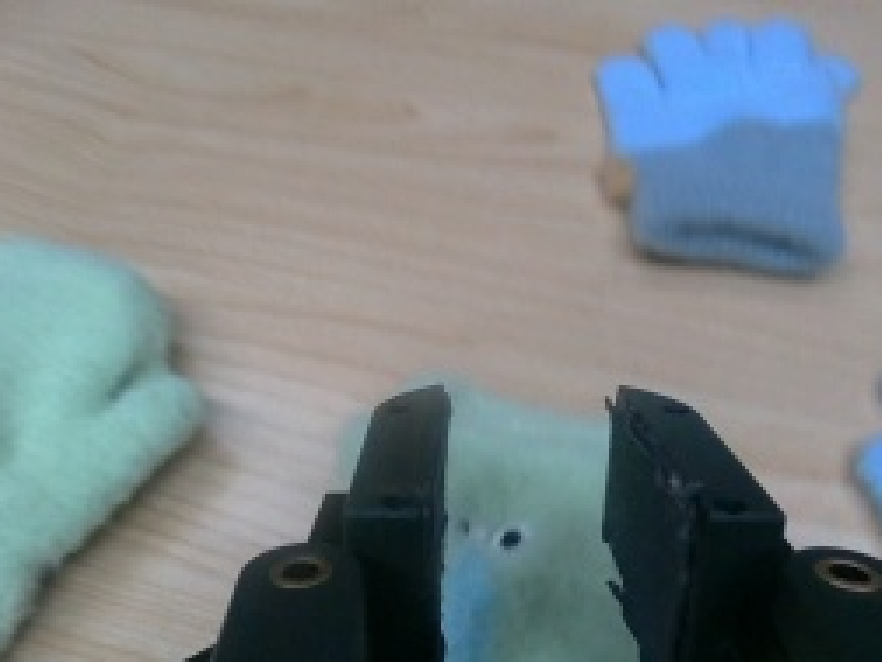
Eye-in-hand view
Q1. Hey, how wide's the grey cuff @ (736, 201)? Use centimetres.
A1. Somewhere near 5.8 cm.

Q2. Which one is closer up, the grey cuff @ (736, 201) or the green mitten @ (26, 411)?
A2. The green mitten is nearer.

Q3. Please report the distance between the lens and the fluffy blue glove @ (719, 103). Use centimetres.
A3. That's 24.7 cm.

